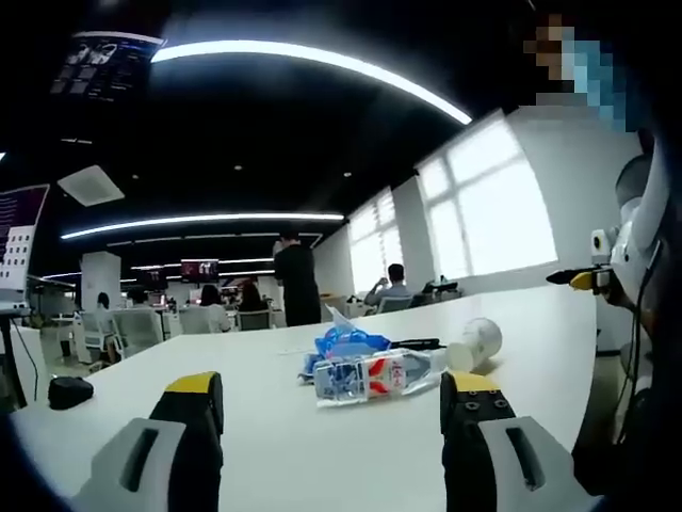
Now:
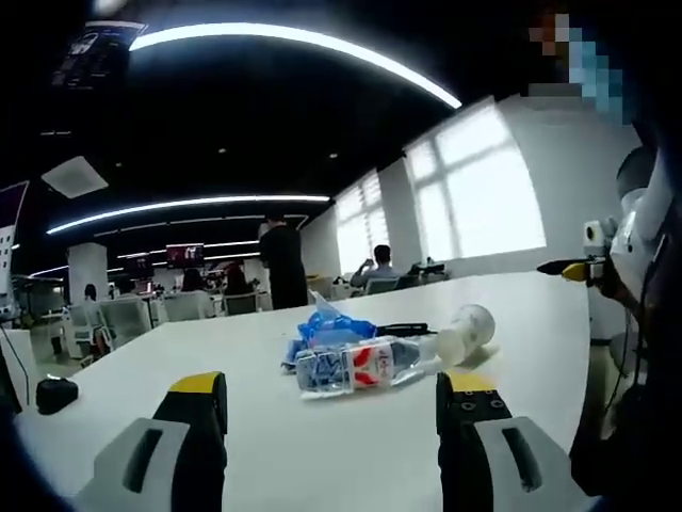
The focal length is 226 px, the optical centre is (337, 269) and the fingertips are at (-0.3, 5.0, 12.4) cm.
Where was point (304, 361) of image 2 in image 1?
[322, 370]
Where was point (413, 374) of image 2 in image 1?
[424, 385]
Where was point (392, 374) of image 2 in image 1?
[404, 384]
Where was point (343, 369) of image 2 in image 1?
[358, 379]
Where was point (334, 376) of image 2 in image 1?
[349, 385]
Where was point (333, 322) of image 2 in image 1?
[349, 336]
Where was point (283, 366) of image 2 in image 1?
[301, 377]
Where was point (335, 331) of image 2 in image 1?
[350, 344]
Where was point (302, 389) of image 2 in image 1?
[319, 397]
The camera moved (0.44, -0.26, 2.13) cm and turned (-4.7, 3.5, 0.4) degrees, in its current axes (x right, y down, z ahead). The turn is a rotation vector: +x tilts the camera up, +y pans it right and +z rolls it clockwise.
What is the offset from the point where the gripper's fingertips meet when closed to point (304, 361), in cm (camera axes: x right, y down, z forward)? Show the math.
Same point in image 1: (322, 370)
Lens distortion: too large to triangulate
Estimated depth ≈ 24.8 cm
Right of the camera ≈ -3.9 cm
Down from the camera ≈ 10.7 cm
From the fingertips = (right, down, depth) − fingertips = (-3.9, 10.7, 24.8) − (-0.3, 5.0, 12.4) = (-3.6, 5.7, 12.4) cm
Is that point where the fingertips would close? no
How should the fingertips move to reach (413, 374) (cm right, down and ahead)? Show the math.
Same point in image 1: (424, 385)
Lens distortion: too large to triangulate
Estimated depth ≈ 25.7 cm
Right of the camera ≈ 9.9 cm
Down from the camera ≈ 13.6 cm
From the fingertips = (right, down, depth) − fingertips = (9.9, 13.6, 25.7) − (-0.3, 5.0, 12.4) = (10.2, 8.6, 13.3) cm
Is that point where the fingertips would close? no
